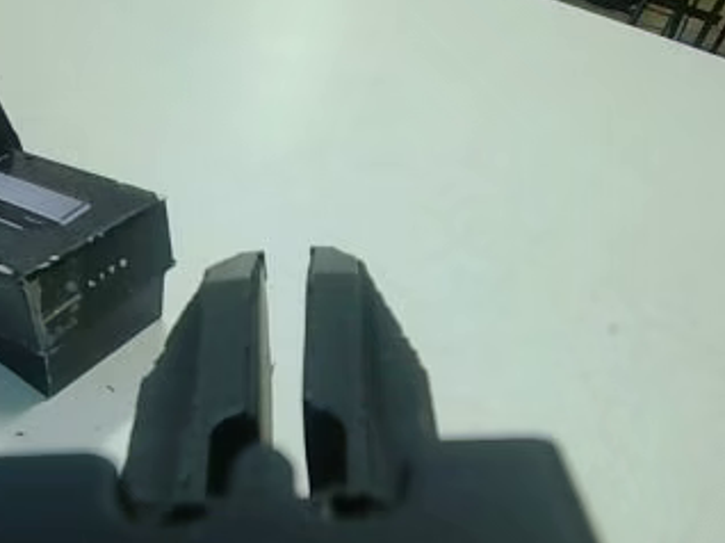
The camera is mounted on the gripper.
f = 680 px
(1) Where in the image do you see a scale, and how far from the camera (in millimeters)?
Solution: No scale in view
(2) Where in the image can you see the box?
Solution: (60, 304)
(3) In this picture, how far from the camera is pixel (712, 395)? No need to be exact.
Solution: 250 mm
